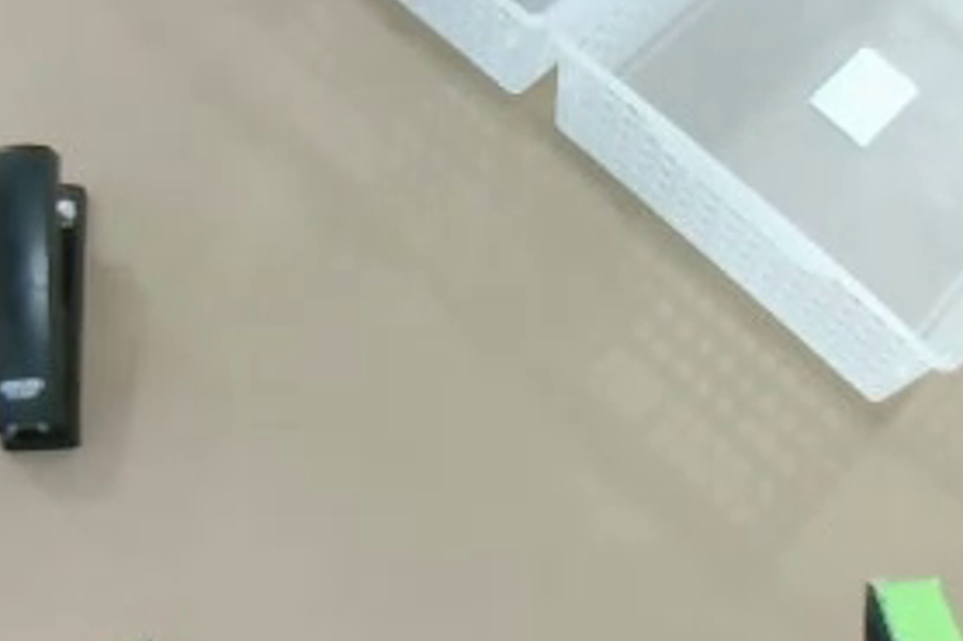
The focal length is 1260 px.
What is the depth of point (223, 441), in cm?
50.3
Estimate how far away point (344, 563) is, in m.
0.485
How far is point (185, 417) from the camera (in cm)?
50.6
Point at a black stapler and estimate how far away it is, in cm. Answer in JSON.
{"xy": [36, 216], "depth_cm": 48.0}
